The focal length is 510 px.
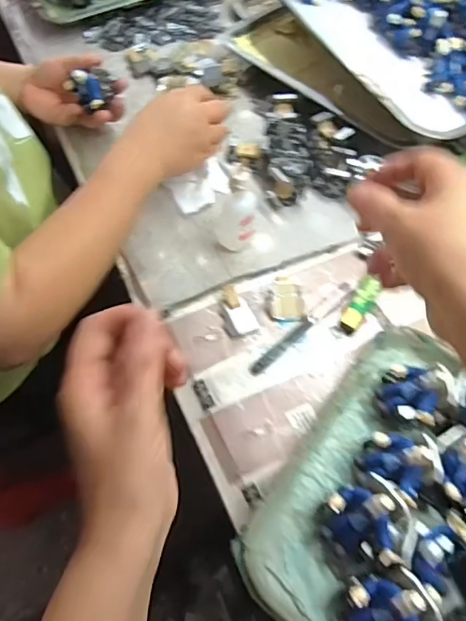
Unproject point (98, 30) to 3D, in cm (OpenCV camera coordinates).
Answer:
(-19.2, -40.1, 69.1)

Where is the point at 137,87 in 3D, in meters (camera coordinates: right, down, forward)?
(-0.126, -0.297, 0.649)

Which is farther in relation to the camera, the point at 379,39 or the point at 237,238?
the point at 379,39

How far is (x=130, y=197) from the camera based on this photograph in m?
0.47

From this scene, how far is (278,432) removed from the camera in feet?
1.45

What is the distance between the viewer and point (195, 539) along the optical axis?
0.60m

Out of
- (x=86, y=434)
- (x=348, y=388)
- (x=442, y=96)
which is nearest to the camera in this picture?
(x=86, y=434)

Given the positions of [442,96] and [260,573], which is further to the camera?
[442,96]

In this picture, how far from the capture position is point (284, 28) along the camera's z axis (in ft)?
2.24

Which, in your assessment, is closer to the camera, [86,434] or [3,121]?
[86,434]

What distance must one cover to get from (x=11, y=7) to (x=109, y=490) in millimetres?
766

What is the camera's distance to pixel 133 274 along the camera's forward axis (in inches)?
19.99

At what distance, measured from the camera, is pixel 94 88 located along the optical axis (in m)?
0.51

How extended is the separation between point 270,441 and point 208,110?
327 mm

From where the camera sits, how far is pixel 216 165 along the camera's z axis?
22.33 inches

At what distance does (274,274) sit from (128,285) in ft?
0.48

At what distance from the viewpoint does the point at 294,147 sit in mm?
587

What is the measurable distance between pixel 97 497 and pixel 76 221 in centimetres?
26.3

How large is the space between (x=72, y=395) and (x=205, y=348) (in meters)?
0.23

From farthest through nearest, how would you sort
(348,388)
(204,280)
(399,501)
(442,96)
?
(442,96)
(204,280)
(348,388)
(399,501)

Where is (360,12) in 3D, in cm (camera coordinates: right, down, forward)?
(16.8, -39.3, 65.2)

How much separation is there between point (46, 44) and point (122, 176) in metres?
0.38

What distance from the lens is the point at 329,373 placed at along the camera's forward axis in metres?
0.47
